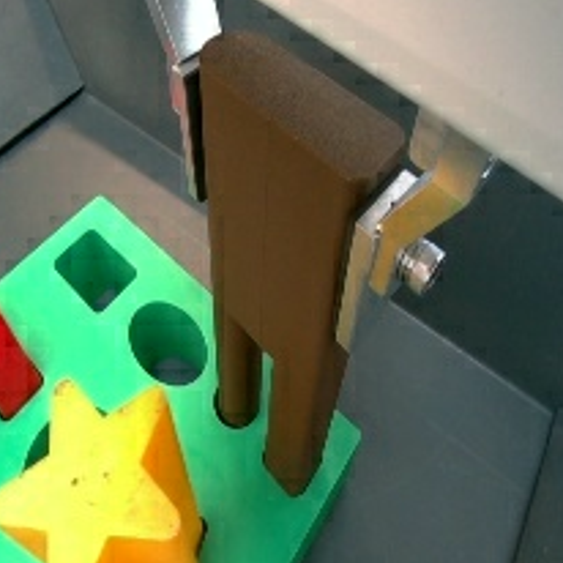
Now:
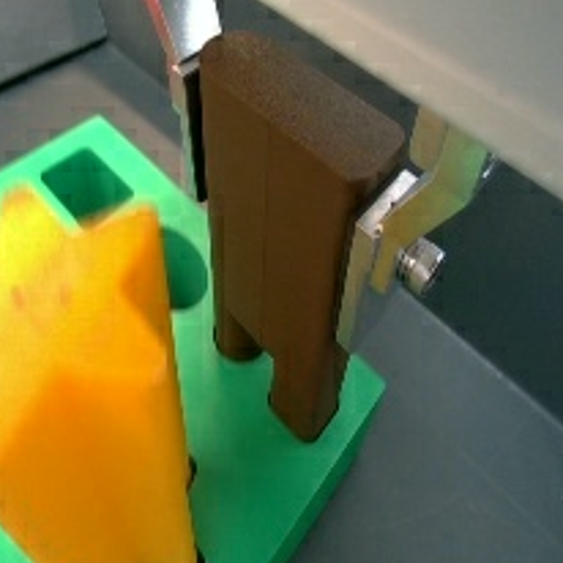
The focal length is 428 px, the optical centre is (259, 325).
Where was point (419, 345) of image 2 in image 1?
[392, 338]
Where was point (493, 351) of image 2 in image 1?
[453, 332]
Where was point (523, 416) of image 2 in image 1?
[480, 384]
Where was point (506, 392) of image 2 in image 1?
[466, 365]
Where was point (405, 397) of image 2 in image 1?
[384, 386]
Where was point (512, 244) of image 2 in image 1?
[459, 248]
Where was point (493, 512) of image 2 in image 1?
[460, 469]
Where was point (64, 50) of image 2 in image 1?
[45, 110]
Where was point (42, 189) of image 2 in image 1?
[60, 270]
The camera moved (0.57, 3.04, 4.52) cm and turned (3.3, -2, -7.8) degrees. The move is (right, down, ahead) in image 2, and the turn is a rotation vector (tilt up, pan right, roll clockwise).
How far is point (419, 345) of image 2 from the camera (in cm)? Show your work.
Match in image 1: (392, 338)
Lens distortion: small
Without the rotation = (392, 338) rotated by (-3.3, 2, 7.8) degrees = (404, 382)
Disparity in y = 382 − 345 = 37 px
Pixels from centre = 382 − 325 = 57 px
Depth = (focal length × move down − pixels from centre × move ahead) ÷ disparity = (428 × 3.04 − 57 × 4.52) ÷ 37 = (1301.12 − 257.64) ÷ 37 = 1043.48 ÷ 37 = 28.2 cm
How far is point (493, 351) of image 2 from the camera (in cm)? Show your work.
Match in image 1: (453, 332)
Lens distortion: small, but non-square pixels can throw off triangulation
Depth ≈ 26.5 cm
